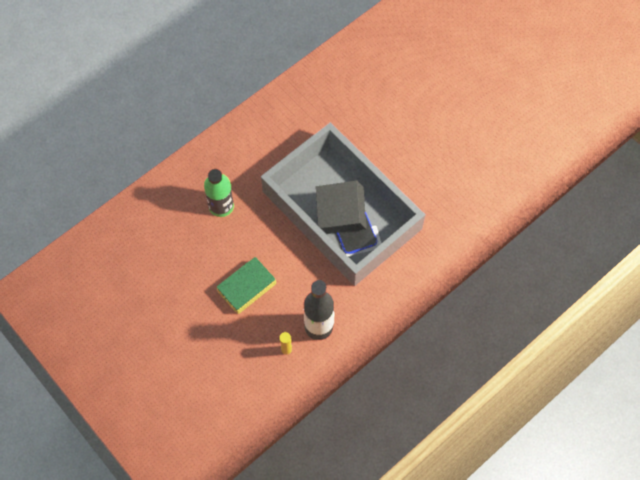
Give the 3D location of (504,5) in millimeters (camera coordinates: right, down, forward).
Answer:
(443, -564, 2443)

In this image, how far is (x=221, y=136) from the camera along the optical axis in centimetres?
230.1

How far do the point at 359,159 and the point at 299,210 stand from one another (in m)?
0.178

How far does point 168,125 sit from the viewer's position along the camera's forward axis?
332.2 cm

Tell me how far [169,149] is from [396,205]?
1.286 meters

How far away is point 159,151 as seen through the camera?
10.774 ft

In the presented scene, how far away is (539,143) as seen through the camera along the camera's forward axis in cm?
229.3

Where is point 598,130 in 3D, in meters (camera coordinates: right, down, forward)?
(0.632, -0.248, 2.306)

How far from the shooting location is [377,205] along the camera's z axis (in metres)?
2.228

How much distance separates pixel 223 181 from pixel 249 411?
1.561 ft

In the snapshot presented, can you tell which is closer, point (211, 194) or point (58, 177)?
point (211, 194)

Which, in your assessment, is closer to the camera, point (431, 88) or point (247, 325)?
point (247, 325)

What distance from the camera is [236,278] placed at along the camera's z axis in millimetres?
2133

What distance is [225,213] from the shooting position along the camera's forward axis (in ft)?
7.245

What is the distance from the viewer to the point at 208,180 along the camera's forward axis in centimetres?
211.4

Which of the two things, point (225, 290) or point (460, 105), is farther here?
point (460, 105)

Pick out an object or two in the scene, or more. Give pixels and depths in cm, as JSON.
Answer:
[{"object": "sponge", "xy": [246, 285], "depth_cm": 212.7}]

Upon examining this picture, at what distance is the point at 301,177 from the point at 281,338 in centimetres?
40.9
